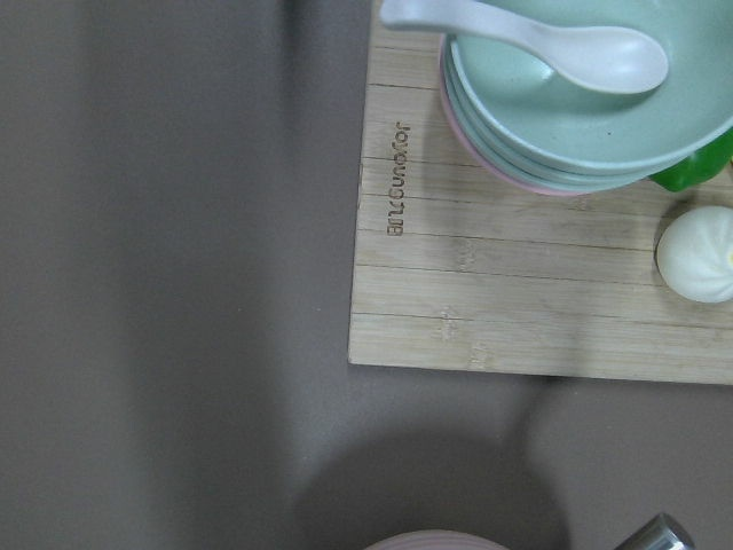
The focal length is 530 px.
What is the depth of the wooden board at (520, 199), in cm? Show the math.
Physical span ≈ 21.2 cm
Edges: (360, 189), (687, 210)
Span in pixels = sqrt((687 - 360)^2 + (210 - 189)^2) = 328 px
Distance from the camera = focal length * physical span / span in pixels = 530 * 21.2 / 328 = 34.3 cm
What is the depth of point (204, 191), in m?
0.34
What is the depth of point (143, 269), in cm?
34.5
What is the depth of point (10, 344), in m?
0.34
